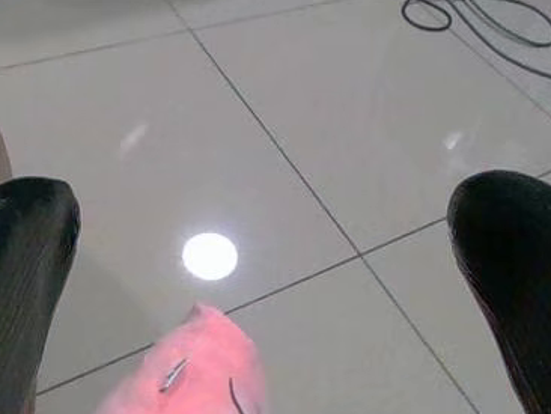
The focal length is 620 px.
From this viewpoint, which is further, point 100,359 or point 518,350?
point 100,359

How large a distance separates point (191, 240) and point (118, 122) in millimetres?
248

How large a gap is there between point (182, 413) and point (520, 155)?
0.907 m

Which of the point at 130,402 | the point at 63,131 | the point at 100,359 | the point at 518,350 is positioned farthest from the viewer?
the point at 63,131

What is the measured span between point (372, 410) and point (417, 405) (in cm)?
6.0

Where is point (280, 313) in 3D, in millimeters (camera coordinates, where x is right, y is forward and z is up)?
(5, 839, -141)

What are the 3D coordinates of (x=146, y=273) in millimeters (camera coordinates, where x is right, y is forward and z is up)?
(-175, 834, -90)

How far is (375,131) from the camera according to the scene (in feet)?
3.555

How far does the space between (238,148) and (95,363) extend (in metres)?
0.410

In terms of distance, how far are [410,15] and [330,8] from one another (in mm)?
179

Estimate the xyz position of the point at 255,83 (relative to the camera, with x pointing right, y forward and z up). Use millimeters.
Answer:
(-37, 1099, 223)

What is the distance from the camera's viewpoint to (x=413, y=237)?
96.2 cm

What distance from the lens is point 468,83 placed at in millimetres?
1222

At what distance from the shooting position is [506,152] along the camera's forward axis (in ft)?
3.670

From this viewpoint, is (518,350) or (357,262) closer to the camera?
(518,350)

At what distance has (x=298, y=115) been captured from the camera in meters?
1.073

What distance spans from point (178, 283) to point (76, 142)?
0.949 feet

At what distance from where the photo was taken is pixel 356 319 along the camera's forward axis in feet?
2.816

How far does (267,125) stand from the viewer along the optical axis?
3.419ft

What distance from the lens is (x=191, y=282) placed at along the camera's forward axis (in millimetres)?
839

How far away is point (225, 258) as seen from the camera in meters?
0.871

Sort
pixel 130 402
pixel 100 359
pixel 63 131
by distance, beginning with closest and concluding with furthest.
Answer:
1. pixel 130 402
2. pixel 100 359
3. pixel 63 131
